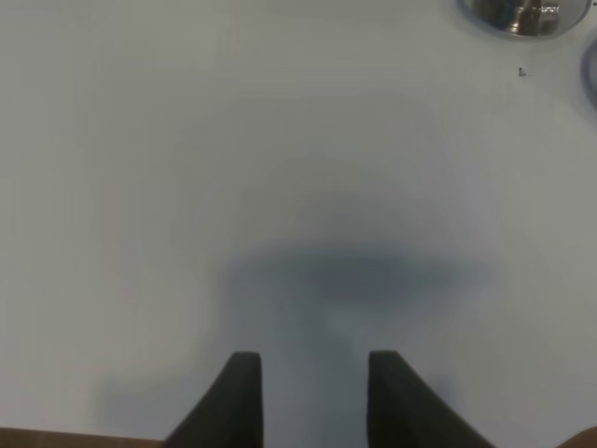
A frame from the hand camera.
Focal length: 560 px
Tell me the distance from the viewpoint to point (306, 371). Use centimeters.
32.8
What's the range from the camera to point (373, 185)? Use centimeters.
37.8
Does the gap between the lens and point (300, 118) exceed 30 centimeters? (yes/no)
Yes.
